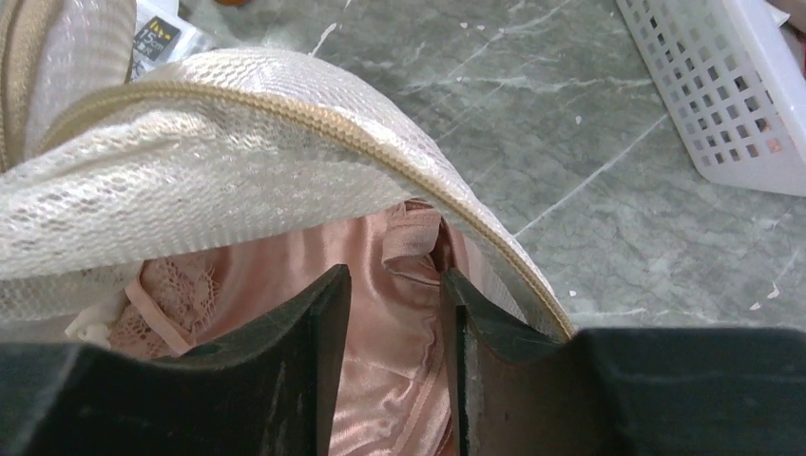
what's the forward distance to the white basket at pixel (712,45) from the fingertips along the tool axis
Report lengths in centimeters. ~10.6 cm
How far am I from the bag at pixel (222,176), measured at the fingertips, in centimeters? ~8.8 cm
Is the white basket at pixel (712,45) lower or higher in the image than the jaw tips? higher
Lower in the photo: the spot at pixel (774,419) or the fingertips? the spot at pixel (774,419)
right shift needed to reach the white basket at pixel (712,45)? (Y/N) Y
